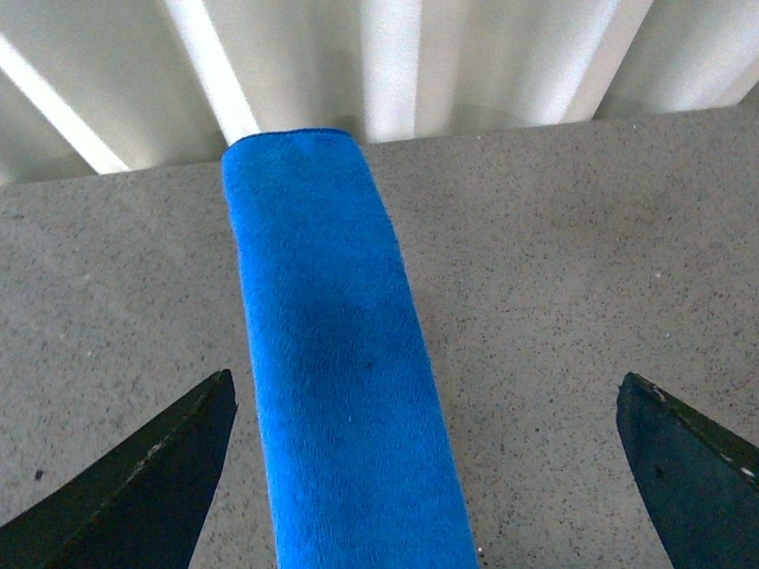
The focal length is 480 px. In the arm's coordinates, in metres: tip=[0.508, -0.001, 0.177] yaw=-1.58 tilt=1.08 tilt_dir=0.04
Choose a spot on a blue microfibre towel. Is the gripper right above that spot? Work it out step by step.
Blue microfibre towel: pixel (364, 491)
Going straight down, the gripper lands at: (416, 488)
Offset right in the picture ≈ -0.022 m
Offset up in the picture ≈ -0.002 m
Picture right, in the arm's axes = (cos(yaw), sin(yaw)) = (cos(-1.58), sin(-1.58)) = (-0.009, -1.000)
Picture up, in the arm's axes = (-sin(yaw), cos(yaw)) = (1.000, -0.009)
Move = offset right × picture right + offset up × picture up = -0.022 × (-0.009, -1.000) + (-0.002) × (1.000, -0.009) = (-0.002, 0.022) m
Target = tip + move = (0.508, -0.001) + (-0.002, 0.022) = (0.506, 0.021) m
Distance to move = √((-0.002)² + 0.022²) = 0.022 m
Lined up (within 0.02 m)? 0.022 ≥ 0.02, so no
